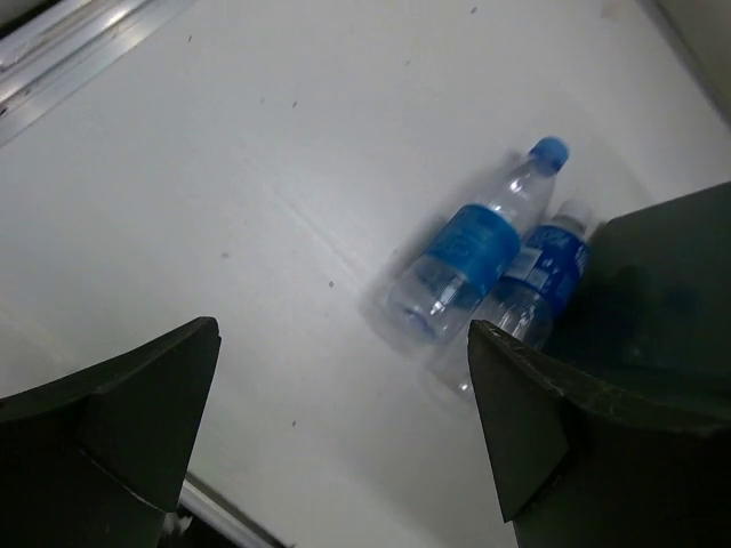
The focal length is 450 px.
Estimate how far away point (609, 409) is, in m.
0.075
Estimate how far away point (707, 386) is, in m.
0.254
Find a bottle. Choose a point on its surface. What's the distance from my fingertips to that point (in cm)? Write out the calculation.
Where the fingertips would meet: at (340, 328), depth ≈ 14.9 cm
Bottle: at (432, 301), depth ≈ 34.4 cm
Ahead = object depth - fingertip depth = 34.4 - 14.9 = 19.5 cm
Right of the fingertips ≈ 6.3 cm
Down from the fingertips ≈ 0.1 cm
Straight-line distance = √(ahead² + right² + down²) = √(19.5² + 6.3² + 0.1²) = 20.5 cm
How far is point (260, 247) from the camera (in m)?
0.351
